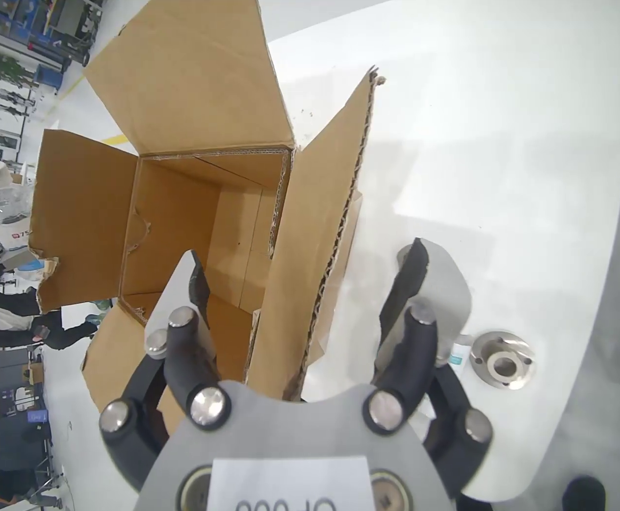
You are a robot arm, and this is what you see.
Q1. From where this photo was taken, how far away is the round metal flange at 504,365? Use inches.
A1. 8.6 inches

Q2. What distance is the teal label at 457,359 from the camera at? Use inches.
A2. 9.1 inches

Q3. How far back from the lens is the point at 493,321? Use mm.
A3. 239 millimeters

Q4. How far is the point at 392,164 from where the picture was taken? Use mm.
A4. 295 millimeters

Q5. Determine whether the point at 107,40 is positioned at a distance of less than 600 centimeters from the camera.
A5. yep

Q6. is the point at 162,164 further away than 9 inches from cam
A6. yep

